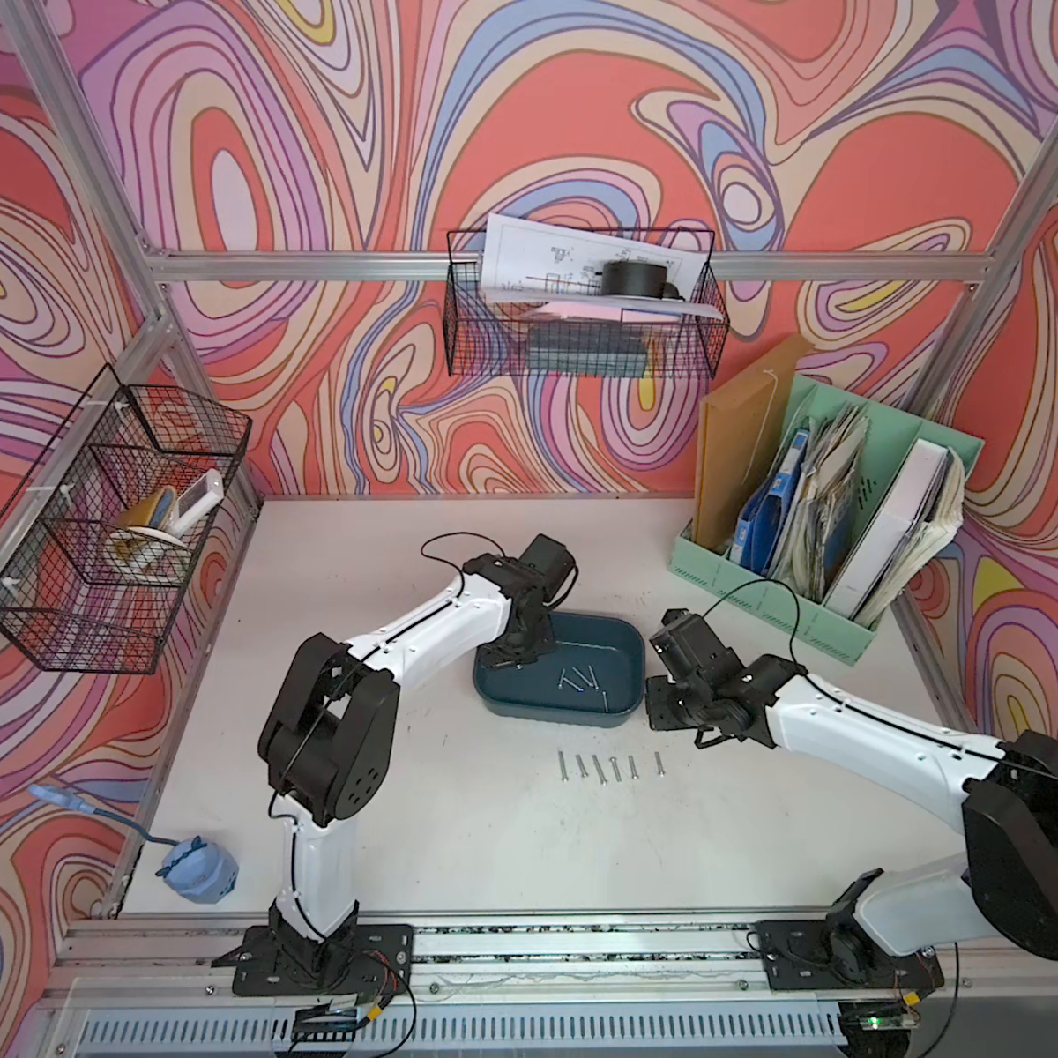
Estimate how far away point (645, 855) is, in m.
0.833
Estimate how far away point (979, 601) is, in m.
0.961
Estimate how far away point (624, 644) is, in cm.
97.5
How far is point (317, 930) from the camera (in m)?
0.620
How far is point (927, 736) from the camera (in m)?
0.501
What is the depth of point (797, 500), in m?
0.944
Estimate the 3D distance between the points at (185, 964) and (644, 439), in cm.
101.3
